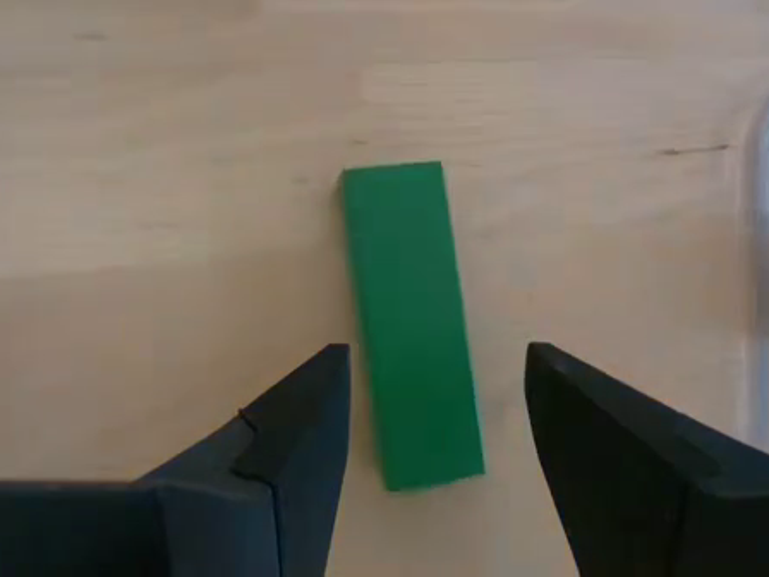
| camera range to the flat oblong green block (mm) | 118 |
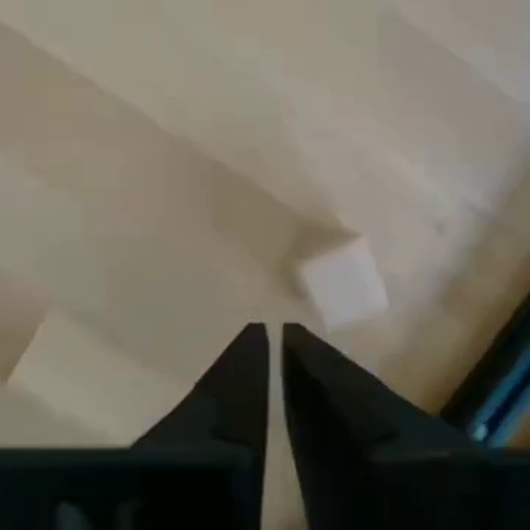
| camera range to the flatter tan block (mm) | 210 |
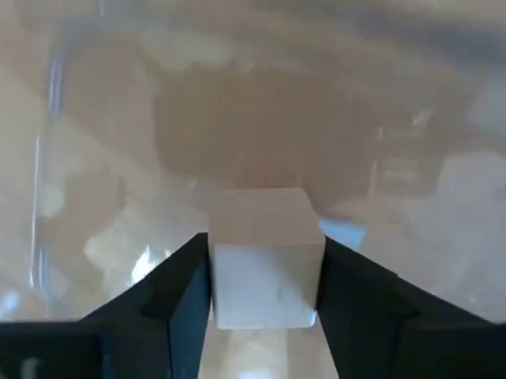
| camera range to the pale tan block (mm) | 85 |
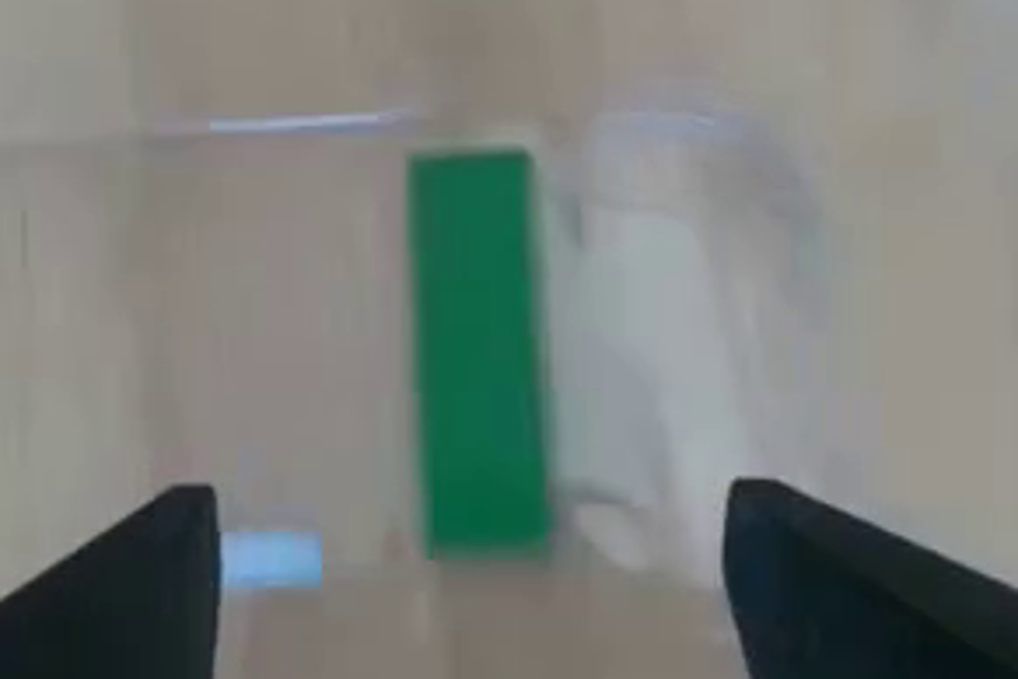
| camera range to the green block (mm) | 233 |
